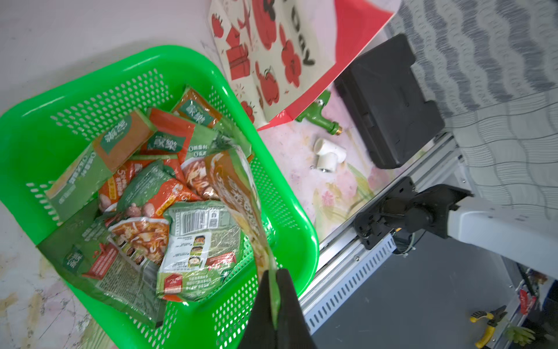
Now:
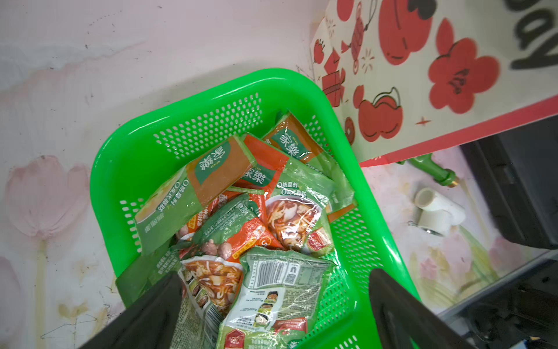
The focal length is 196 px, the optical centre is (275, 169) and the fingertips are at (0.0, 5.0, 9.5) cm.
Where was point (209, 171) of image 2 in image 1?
[114, 142]
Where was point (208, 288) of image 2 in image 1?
[140, 246]
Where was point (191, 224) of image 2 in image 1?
[112, 195]
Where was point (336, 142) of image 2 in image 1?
[233, 107]
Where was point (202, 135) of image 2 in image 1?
[109, 113]
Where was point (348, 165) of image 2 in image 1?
[243, 124]
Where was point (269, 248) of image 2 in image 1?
[189, 201]
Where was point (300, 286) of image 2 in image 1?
[223, 228]
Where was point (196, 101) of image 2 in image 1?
[90, 80]
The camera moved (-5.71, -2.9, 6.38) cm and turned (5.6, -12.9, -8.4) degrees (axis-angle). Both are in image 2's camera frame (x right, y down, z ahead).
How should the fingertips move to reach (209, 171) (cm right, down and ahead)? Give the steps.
In image 1: (114, 142)
Lens distortion: small
Without the rotation = (114, 142) rotated by (-5.6, 12.9, 8.4) degrees = (182, 147)
Disparity in x = 182 - 209 = -27 px
Pixels from centre = 182 - 275 = -93 px
Depth = (focal length * move right - pixels from centre * move ahead) / disparity = (196 * (-5.71) - (-93) * 6.38) / (-27) = (-1119.16 - (-593.34)) / (-27) = -525.82 / (-27) = 19.5 cm
Right of the camera = (x - centre x) * depth / focal length = (209 - 275) * 19.5 / 196 = -6.6 cm
Down from the camera = (y - centre y) * depth / focal length = (171 - 169) * 19.5 / 196 = 0.2 cm
From the fingertips = (right, down, depth) - fingertips = (-6.6, 0.2, 19.5) - (0.0, 5.0, 9.5) = (-6.6, -4.8, 10.0) cm
Between the fingers? no
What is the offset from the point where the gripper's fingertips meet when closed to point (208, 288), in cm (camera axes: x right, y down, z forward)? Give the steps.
In image 1: (140, 246)
Lens distortion: small
Without the rotation = (140, 246) rotated by (-5.6, 12.9, 8.4) degrees = (184, 242)
Disparity in y = 242 - 288 = -46 px
Pixels from centre = 242 - 169 = 73 px
Depth = (focal length * move down - pixels from centre * move ahead) / disparity = (196 * (-2.9) - 73 * 6.38) / (-46) = (-568.4 - 465.74) / (-46) = -1034.14 / (-46) = 22.5 cm
Right of the camera: about -7.6 cm
Down from the camera: about 12.8 cm
From the fingertips = (right, down, depth) - fingertips = (-7.6, 12.8, 22.5) - (0.0, 5.0, 9.5) = (-7.6, 7.8, 13.0) cm
Between the fingers? no
